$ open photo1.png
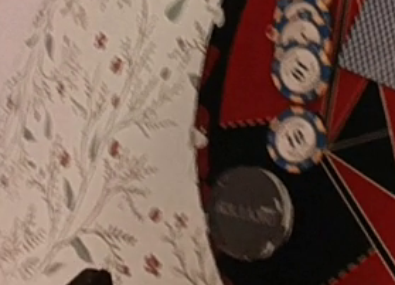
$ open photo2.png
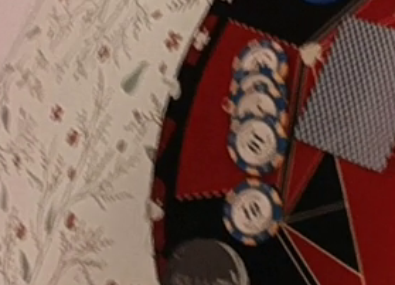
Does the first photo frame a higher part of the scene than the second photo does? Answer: no
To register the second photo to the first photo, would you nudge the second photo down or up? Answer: up
